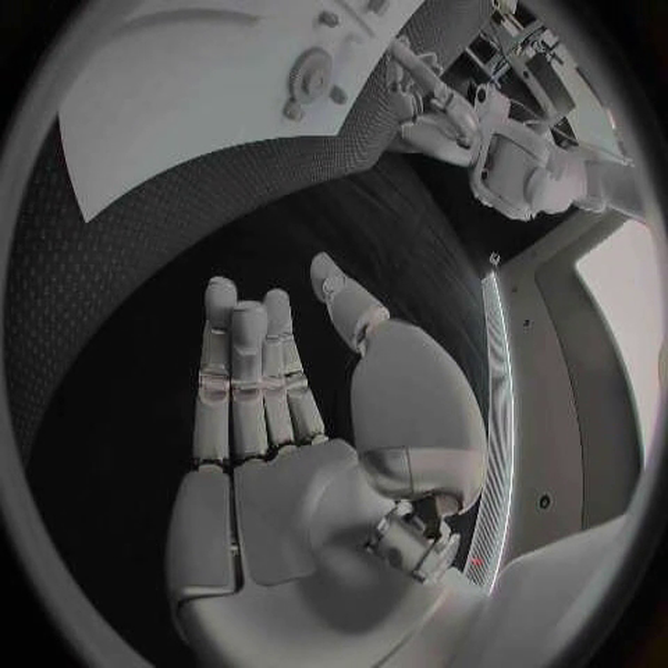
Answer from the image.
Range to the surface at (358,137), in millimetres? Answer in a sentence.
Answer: The estimated depth of the surface at (358,137) from the camera is 368 mm.
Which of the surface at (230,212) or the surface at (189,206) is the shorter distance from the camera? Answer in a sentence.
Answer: Between the surface at (230,212) and the surface at (189,206), the one that comes first in depth is the surface at (189,206).
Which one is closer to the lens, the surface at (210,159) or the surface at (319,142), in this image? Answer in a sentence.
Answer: Checking the surface at (210,159) against the surface at (319,142), the one with less depth is the surface at (210,159).
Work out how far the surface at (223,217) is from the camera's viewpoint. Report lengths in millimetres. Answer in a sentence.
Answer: From the viewpoint of this photo, the surface at (223,217) is 242 mm away.
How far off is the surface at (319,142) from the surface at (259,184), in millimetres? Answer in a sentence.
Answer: The surface at (319,142) lies at a distance from the surface at (259,184) of about 137 mm.
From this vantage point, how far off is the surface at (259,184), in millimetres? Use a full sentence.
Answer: The distance from the camera to the surface at (259,184) comes out to 255 mm.
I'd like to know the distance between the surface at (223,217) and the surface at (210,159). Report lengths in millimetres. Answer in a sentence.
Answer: The actual distance between the surface at (223,217) and the surface at (210,159) is close to 98 mm.
